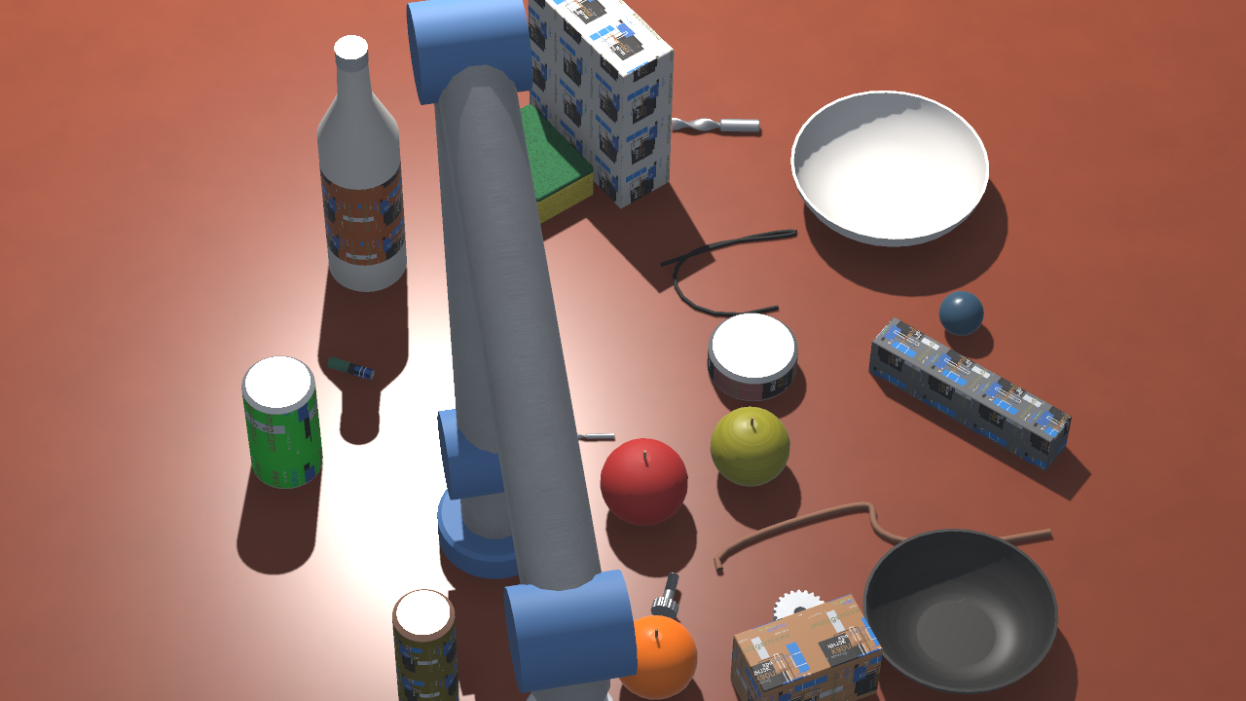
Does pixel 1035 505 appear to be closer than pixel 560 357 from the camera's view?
No

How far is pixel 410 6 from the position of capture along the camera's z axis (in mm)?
2485

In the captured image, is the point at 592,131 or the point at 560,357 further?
the point at 592,131

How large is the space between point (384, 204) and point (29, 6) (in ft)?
1.810

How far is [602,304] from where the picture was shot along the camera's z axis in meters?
3.093

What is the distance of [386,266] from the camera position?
3.079m

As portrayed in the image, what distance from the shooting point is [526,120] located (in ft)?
10.449

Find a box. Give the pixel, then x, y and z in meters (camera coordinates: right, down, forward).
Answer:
[970,393], at (0.321, 0.040, 2.972)

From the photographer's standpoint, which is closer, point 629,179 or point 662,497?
point 662,497

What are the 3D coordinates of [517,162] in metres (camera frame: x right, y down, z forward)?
(-0.081, -0.144, 2.461)

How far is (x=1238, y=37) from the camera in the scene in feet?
10.903

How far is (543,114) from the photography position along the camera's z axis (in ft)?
10.536

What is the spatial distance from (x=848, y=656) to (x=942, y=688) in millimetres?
89

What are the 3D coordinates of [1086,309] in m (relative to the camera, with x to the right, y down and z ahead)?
(0.447, -0.040, 3.097)

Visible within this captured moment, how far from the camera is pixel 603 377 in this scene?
303.8 centimetres

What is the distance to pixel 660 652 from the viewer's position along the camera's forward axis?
2.770 meters

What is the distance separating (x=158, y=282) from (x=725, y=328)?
0.553m

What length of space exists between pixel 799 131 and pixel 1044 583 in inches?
22.22
